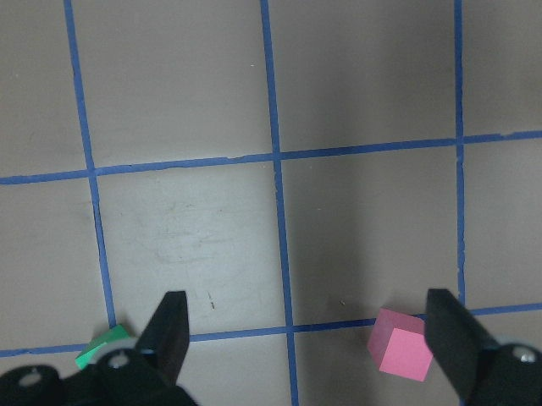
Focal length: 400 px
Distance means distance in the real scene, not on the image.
Operator: Distance of the point at column 413, row 194 relative to the point at column 1, row 139?
Robot: 52.9 cm.
Operator: what is distance of the point at column 161, row 183 to the camera
Robot: 50.8 cm.
Operator: depth from camera for the point at column 254, row 223
Robot: 52.0 cm.
Operator: From where this photo was taken, how far away is the point at column 274, row 85?
Robot: 49.4 cm.
